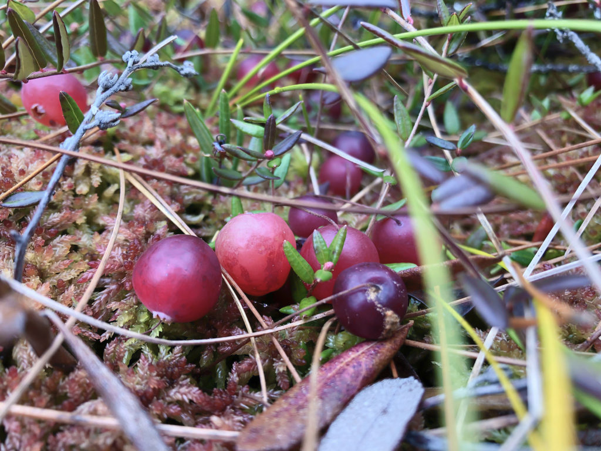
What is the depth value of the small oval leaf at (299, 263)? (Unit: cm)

8.7

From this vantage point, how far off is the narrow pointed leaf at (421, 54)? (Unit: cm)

7.5

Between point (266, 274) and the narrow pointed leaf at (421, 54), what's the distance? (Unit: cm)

3.9

